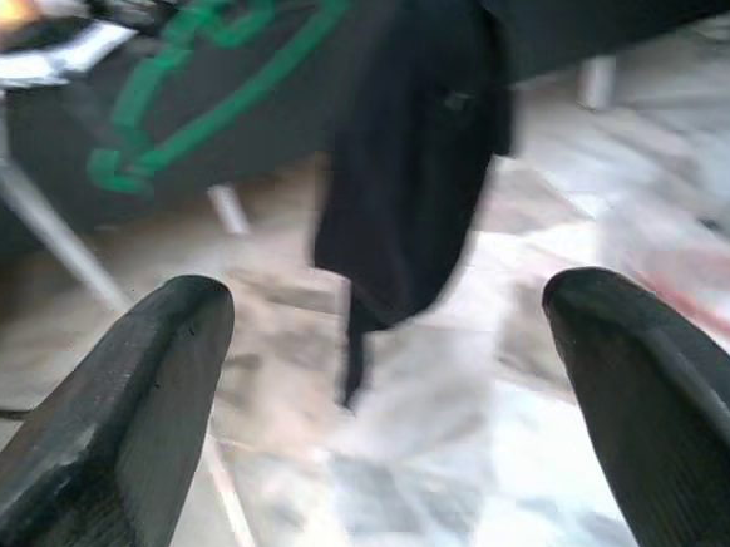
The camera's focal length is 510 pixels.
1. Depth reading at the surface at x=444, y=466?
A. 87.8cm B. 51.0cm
A. 87.8cm
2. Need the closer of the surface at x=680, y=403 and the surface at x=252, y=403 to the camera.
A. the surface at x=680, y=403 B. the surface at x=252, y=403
A. the surface at x=680, y=403
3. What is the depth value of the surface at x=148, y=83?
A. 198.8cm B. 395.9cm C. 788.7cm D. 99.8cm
D. 99.8cm
